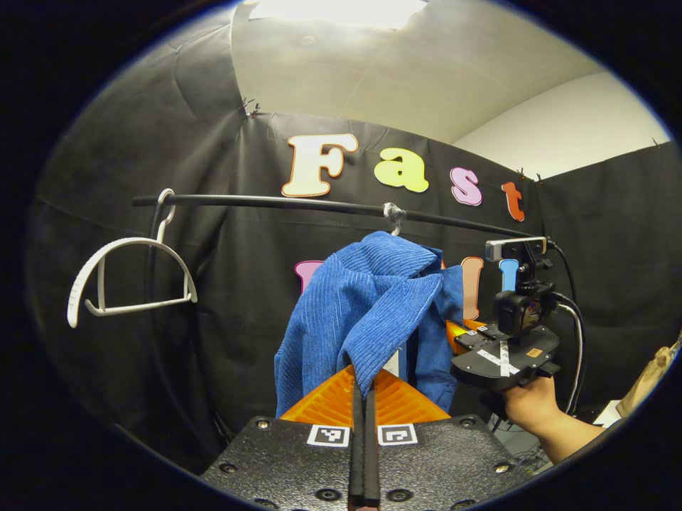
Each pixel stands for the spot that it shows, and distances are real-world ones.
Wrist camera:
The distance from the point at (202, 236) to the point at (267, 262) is 23.1 centimeters.
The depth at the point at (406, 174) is 85.2 centimeters.
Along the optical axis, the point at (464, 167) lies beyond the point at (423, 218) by 56.1 centimeters.
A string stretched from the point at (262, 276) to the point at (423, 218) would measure 52.2 centimeters.
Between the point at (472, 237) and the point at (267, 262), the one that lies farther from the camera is the point at (472, 237).
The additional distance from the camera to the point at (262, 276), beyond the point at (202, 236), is 11.6 centimeters.
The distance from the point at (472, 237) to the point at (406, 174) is 40.0 centimeters.
